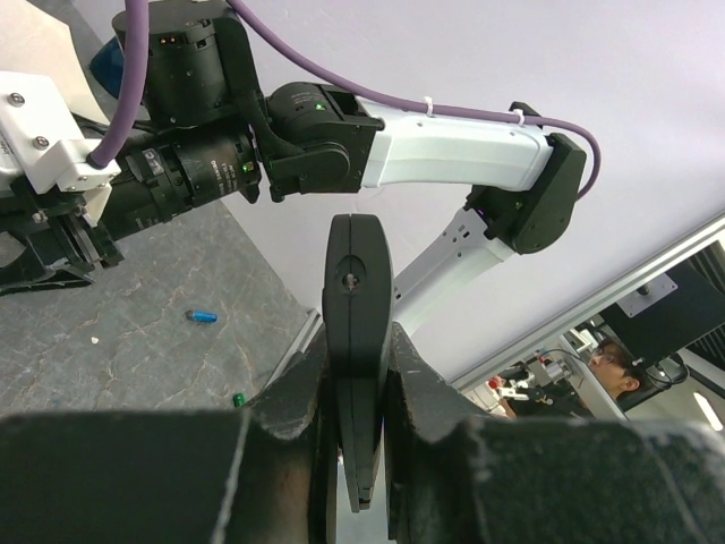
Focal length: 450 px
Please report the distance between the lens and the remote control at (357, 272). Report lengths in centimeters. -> I'd estimate 9.0 cm.
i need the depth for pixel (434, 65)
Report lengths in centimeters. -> It's 77.9 cm away.
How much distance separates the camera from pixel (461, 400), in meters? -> Maybe 0.082 m.
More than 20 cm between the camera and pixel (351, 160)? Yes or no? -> yes
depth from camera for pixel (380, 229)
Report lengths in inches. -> The camera is 3.7 in from pixel (380, 229).
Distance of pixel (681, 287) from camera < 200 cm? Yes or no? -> yes
